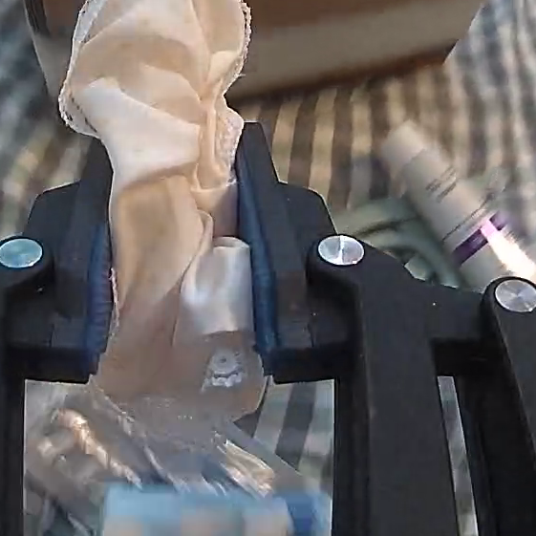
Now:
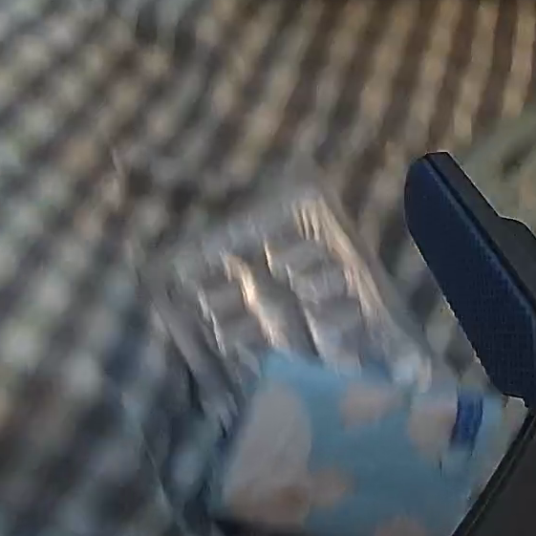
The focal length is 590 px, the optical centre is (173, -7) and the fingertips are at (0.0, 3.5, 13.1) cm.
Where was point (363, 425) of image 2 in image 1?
out of view
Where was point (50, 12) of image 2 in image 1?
out of view
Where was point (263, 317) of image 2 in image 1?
[102, 453]
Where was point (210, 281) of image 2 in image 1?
[49, 429]
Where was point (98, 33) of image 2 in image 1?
out of view
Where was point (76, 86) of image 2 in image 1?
out of view
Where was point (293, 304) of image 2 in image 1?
[130, 441]
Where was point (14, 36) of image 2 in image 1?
out of view
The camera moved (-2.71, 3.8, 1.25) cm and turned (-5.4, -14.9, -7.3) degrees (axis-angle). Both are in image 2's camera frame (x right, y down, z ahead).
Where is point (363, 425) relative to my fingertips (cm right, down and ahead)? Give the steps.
Same point in image 1: out of view, so can't triangulate
Estimated depth ≈ 11.3 cm
Right of the camera ≈ 4.8 cm
Down from the camera ≈ 10.9 cm
Offset = (right, down, depth) − fingertips = (4.8, 10.9, 11.3) − (0.0, 3.5, 13.1) = (4.8, 7.4, -1.8) cm
Between the fingers? no
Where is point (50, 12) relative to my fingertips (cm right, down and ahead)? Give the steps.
Same point in image 1: out of view, so can't triangulate
Estimated depth ≈ 22.7 cm
Right of the camera = (x − centre x) × depth / focal length = (50 − 173) × 22.7 / 590 = -4.7 cm
Down from the camera = (y − centre y) × depth / focal length = (12 − (-7)) × 22.7 / 590 = 0.7 cm
Offset = (right, down, depth) − fingertips = (-4.7, 0.7, 22.7) − (0.0, 3.5, 13.1) = (-4.7, -2.8, 9.6) cm
Between the fingers? no
